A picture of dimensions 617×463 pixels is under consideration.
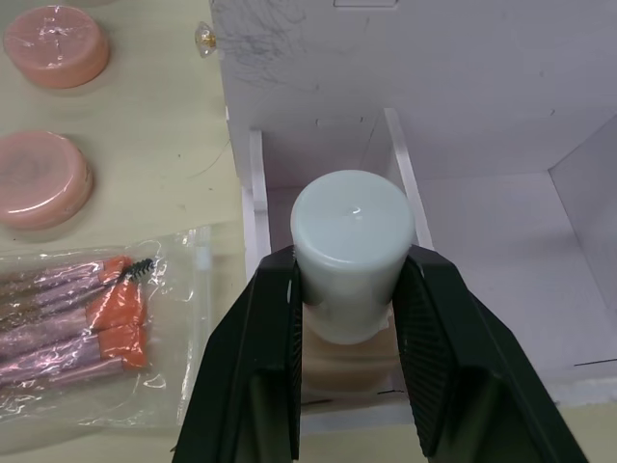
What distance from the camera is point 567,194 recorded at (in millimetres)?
204

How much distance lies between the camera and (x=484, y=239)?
7.73 inches

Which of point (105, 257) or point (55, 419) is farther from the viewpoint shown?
point (105, 257)

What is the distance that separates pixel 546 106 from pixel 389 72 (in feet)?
0.263

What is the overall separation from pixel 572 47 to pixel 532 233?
0.095 meters

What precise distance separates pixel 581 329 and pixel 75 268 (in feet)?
0.816

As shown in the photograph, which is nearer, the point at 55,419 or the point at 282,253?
the point at 282,253

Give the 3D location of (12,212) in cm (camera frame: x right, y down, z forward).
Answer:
(-14.9, -0.8, 18.7)

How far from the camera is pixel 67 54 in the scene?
0.746 feet

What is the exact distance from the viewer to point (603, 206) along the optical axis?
0.603ft

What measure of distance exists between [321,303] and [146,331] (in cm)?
12.2

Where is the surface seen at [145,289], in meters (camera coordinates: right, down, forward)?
(-0.080, 0.030, 0.183)

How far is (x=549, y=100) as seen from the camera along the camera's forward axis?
161mm

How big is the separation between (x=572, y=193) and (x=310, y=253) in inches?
7.46

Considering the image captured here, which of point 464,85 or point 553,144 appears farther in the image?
point 553,144

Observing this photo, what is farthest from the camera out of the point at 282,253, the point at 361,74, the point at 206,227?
the point at 206,227

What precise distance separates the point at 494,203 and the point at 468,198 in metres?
0.015

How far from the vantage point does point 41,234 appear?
0.189 m

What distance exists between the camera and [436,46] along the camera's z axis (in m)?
0.129

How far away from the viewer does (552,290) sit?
0.186 meters

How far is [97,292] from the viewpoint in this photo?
18.0 cm

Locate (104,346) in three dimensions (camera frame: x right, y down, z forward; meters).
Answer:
(-0.093, 0.054, 0.170)

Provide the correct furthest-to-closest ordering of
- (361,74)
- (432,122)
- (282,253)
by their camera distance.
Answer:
(432,122) → (361,74) → (282,253)
